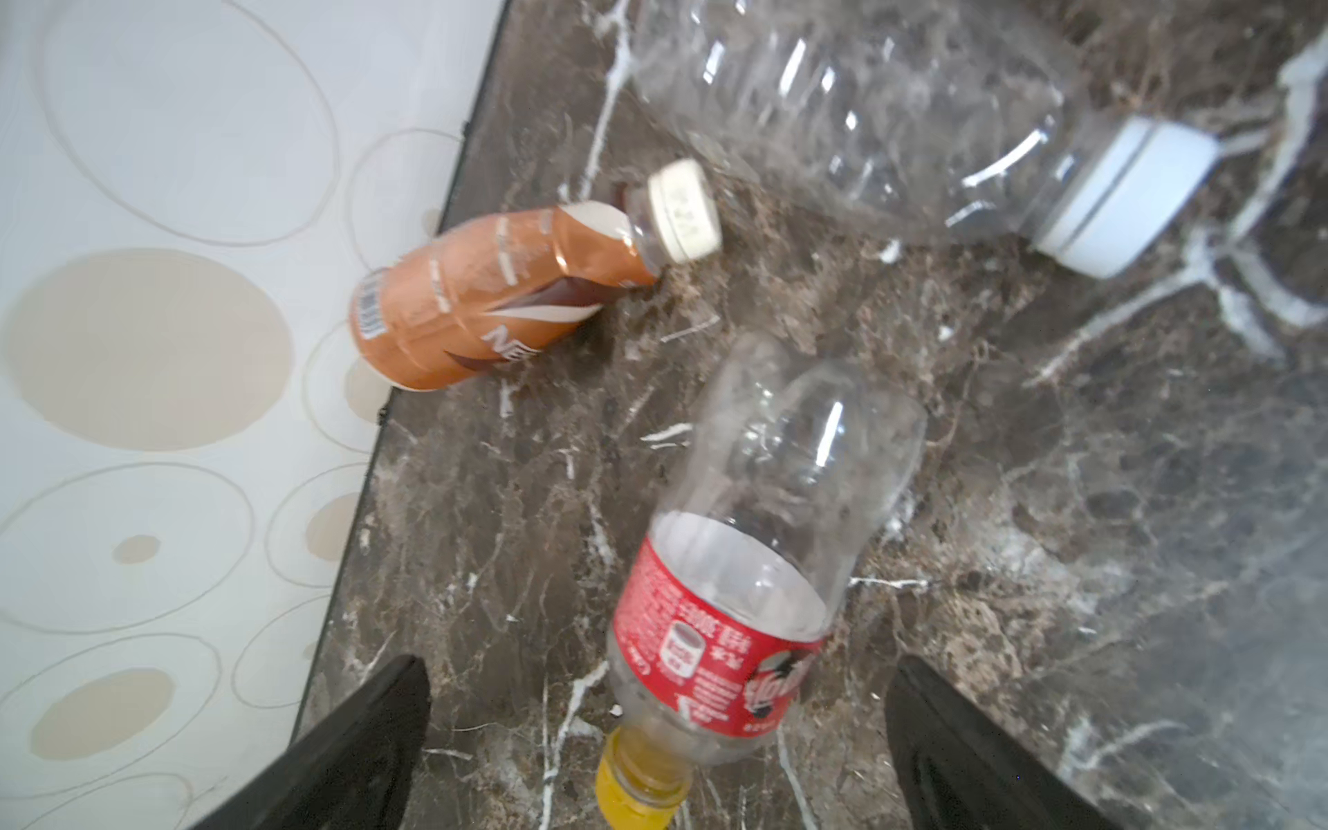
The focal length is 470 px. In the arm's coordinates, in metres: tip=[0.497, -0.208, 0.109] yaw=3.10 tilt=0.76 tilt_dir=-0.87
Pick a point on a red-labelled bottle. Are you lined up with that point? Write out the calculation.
Red-labelled bottle: at (748, 575)
Going straight down, the gripper lands at: (722, 628)
Error right in the image ≈ 0.005 m
Error up in the image ≈ 0.012 m
Image right, in the arm's axes = (cos(yaw), sin(yaw)) = (cos(3.10), sin(3.10)) = (-0.999, 0.042)
Image up, in the arm's axes = (-sin(yaw), cos(yaw)) = (-0.042, -0.999)
Move = error right × image right + error up × image up = 0.005 × (-0.999, 0.042) + 0.012 × (-0.042, -0.999) = (-0.005, -0.012) m
Goal = tip + move = (0.497, -0.208) + (-0.005, -0.012) = (0.492, -0.220) m
Length of the move = √((-0.005)² + (-0.012)²) = 0.013 m
Lined up (within 0.02 m)? 0.013 < 0.02, so yes
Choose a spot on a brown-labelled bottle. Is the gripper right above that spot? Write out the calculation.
Brown-labelled bottle: at (488, 301)
Going straight down, the gripper lands at: (722, 628)
Error right in the image ≈ -0.100 m
Error up in the image ≈ 0.098 m
Image right, in the arm's axes = (cos(yaw), sin(yaw)) = (cos(3.10), sin(3.10)) = (-0.999, 0.042)
Image up, in the arm's axes = (-sin(yaw), cos(yaw)) = (-0.042, -0.999)
Move = error right × image right + error up × image up = -0.100 × (-0.999, 0.042) + 0.098 × (-0.042, -0.999) = (0.096, -0.102) m
Goal = tip + move = (0.497, -0.208) + (0.096, -0.102) = (0.593, -0.310) m
Length of the move = √(0.096² + (-0.102)²) = 0.140 m
Lined up (within 0.02 m)? 0.140 ≥ 0.02, so no
